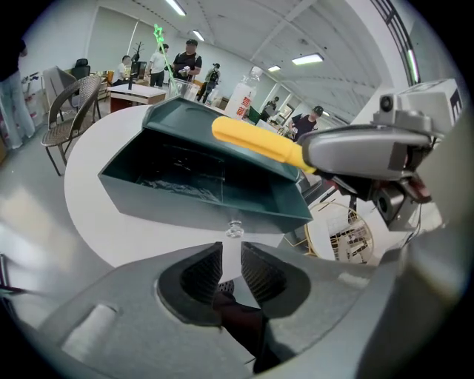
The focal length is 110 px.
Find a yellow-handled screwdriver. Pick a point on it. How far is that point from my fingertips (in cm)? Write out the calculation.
Where the fingertips would meet: pixel (242, 238), depth ≈ 11.0 cm
Yellow-handled screwdriver: pixel (256, 141), depth ≈ 8.1 cm
Forward = object depth - fingertip depth = 8.1 - 11.0 = -2.9 cm
Right of the fingertips ≈ 0.9 cm
Down from the fingertips ≈ -8.9 cm
Straight-line distance = √(forward² + right² + down²) = √((-2.9)² + 0.9² + (-8.9)²) = 9.4 cm
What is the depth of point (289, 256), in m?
0.067
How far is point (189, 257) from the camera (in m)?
0.069
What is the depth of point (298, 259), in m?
0.060
